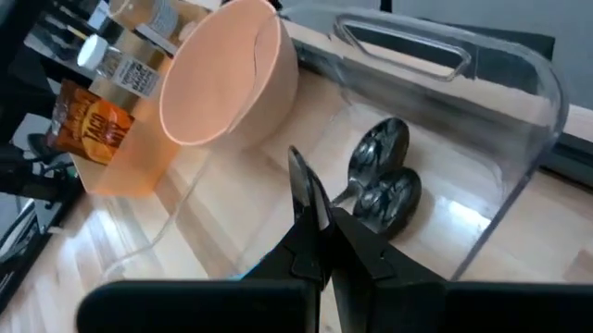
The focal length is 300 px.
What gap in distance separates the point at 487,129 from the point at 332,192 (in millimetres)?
116

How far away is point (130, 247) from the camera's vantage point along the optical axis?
38.5cm

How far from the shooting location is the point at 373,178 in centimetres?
20.0

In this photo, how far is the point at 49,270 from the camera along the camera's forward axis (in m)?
0.489

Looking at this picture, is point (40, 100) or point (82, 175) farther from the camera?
point (40, 100)

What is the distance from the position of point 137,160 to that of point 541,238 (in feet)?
1.266

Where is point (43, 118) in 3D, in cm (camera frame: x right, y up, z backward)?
(-68.9, 13.4, -80.9)

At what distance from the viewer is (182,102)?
304 mm

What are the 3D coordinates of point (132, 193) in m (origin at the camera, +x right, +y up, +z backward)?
(-0.209, -0.033, -0.383)

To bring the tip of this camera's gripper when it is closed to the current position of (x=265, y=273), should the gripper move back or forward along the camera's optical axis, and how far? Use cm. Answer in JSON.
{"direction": "back", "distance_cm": 4.8}

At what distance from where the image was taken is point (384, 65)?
0.752 feet

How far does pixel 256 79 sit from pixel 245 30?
3.51 inches

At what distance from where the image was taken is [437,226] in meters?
0.197

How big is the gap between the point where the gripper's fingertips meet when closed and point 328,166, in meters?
0.148

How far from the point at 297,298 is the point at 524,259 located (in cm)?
18.8

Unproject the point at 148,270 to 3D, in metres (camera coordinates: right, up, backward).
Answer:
(-0.173, -0.120, -0.350)

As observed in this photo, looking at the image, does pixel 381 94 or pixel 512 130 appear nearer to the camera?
pixel 512 130

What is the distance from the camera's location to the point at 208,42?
305mm

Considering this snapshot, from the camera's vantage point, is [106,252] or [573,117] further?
[106,252]

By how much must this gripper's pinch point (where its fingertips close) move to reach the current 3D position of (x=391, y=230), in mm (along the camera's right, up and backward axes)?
(49, -21, -79)

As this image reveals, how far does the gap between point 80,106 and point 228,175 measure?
19.9cm

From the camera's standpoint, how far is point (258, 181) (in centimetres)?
29.6

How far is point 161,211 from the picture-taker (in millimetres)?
370

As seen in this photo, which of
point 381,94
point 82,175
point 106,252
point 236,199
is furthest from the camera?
point 106,252

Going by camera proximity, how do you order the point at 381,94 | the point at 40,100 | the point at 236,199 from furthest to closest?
the point at 40,100
the point at 236,199
the point at 381,94

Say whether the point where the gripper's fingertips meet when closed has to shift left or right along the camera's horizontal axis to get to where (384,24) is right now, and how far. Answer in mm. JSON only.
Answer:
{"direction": "right", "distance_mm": 31}

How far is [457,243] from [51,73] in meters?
1.294
